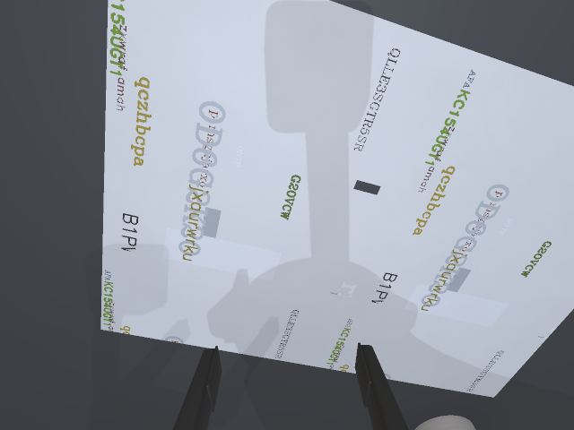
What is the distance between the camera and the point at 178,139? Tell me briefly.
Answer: 5.7 inches.
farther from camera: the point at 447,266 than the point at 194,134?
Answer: Yes
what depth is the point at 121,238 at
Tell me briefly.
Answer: Around 6.6 inches.
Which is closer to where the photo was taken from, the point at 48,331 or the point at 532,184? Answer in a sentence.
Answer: The closer one is the point at 532,184.
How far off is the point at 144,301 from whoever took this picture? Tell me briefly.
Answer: About 7.4 inches.
